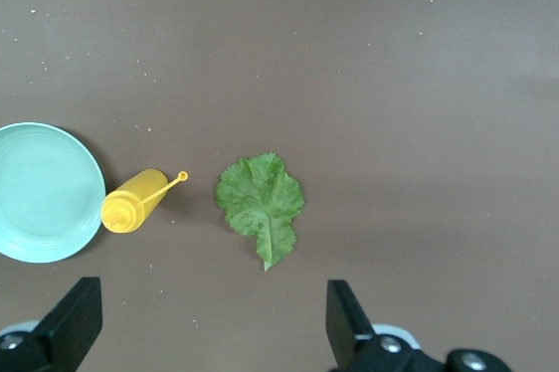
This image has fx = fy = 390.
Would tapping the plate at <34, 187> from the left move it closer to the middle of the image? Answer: yes
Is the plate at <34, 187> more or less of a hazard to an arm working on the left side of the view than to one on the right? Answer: more
